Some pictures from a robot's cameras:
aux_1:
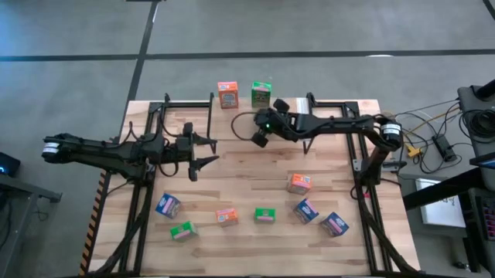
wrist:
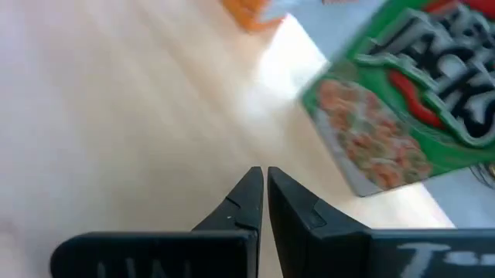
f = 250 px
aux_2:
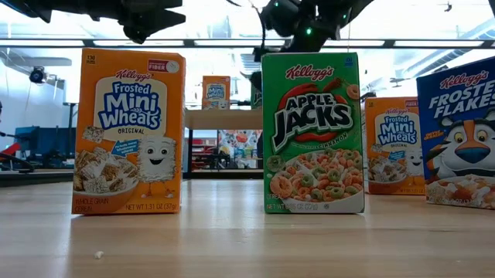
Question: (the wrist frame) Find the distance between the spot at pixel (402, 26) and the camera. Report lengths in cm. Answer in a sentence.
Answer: Measured from the camera, the spot at pixel (402, 26) is 10.2cm away.

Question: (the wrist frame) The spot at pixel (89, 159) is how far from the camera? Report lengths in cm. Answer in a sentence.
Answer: The depth of the spot at pixel (89, 159) is 10.1cm.

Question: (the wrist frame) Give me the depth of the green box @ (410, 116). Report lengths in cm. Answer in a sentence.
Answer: The distance from the camera to the green box @ (410, 116) is 10.8cm.

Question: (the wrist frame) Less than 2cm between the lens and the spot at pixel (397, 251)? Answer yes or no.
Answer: no

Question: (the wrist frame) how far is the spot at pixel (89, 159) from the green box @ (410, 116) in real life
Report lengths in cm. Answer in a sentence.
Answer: The segment joining the green box @ (410, 116) and the spot at pixel (89, 159) has a length of 13.5cm.

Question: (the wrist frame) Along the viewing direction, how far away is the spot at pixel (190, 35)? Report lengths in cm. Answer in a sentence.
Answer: The camera sees the spot at pixel (190, 35) at a depth of 15.0cm.

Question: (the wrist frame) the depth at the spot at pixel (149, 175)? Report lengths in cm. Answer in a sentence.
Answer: From the lens, the spot at pixel (149, 175) is about 10.7cm away.

